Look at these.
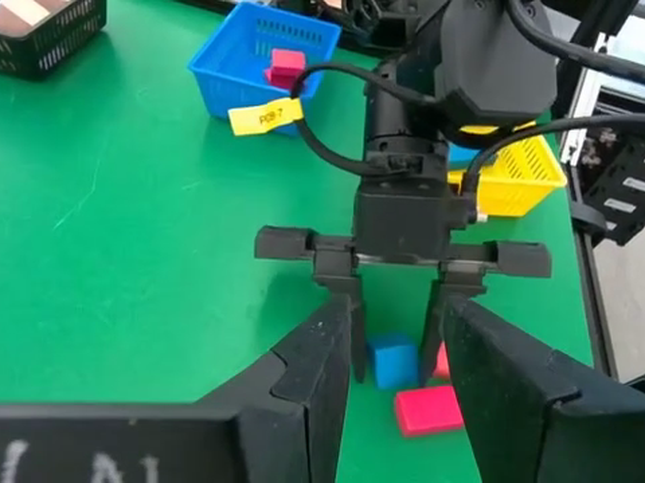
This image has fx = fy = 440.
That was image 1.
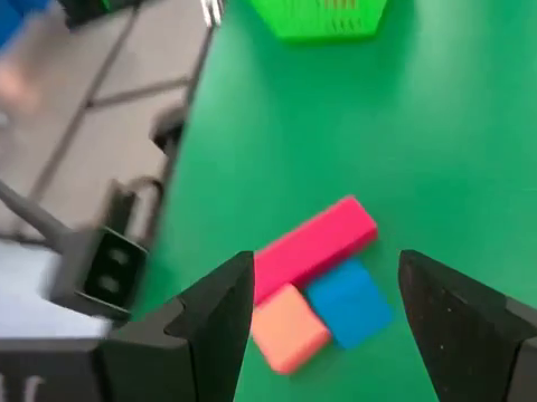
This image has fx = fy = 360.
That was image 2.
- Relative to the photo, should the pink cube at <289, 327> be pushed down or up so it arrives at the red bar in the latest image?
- Up.
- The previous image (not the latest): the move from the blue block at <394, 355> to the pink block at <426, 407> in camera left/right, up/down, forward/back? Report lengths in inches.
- Right: 0.8 in / down: 1.2 in / back: 0.4 in.
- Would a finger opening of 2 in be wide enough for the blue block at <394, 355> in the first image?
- Yes.
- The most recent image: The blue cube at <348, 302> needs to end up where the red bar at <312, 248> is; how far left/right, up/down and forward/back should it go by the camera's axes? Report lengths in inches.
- Left: 0.6 in / up: 0.9 in / forward: 0.8 in.
